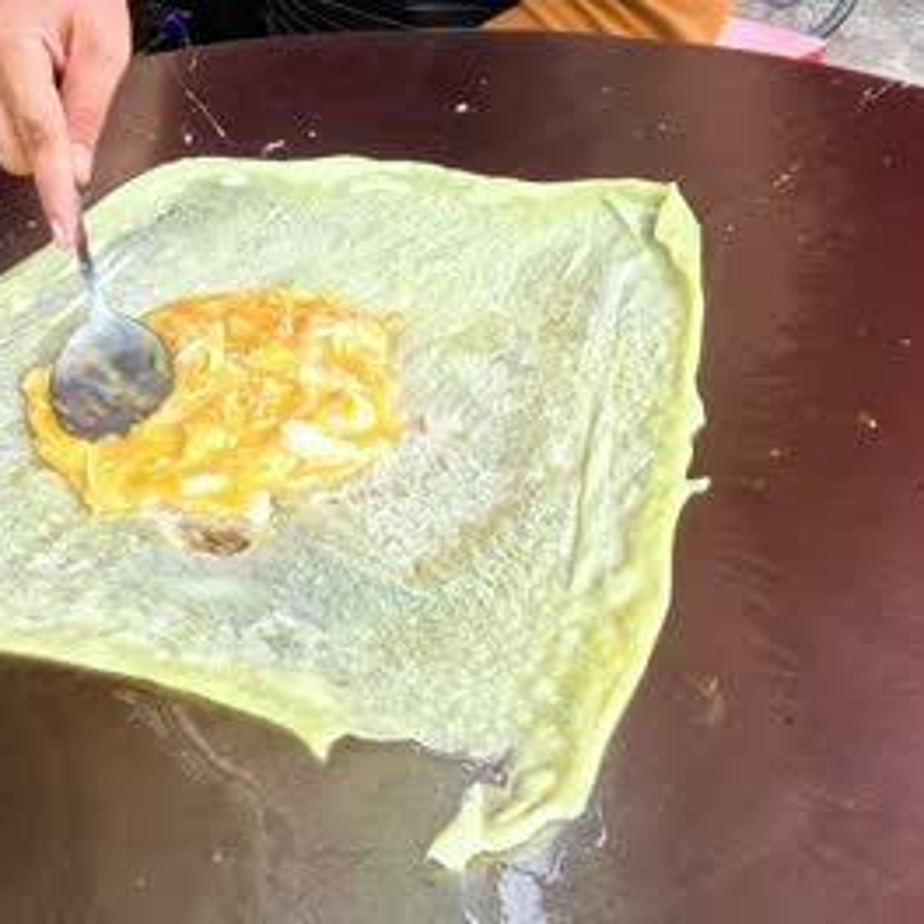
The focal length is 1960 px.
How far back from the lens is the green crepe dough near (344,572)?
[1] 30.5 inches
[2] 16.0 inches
[1]
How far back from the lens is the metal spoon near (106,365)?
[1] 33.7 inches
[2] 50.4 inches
[1]
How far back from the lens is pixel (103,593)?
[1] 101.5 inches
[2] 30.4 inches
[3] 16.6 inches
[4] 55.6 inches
[2]
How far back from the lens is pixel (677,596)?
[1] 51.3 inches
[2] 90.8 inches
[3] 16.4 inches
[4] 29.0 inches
[4]
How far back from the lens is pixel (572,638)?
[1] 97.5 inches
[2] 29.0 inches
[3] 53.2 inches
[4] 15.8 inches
[2]
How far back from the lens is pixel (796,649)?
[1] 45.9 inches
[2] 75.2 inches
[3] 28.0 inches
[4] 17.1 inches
[3]
